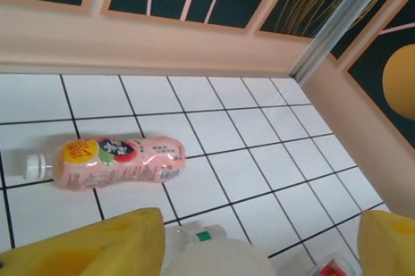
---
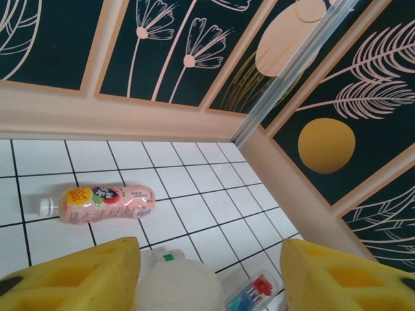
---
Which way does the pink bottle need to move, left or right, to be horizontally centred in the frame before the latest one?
Right.
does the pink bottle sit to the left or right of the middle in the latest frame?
Left.
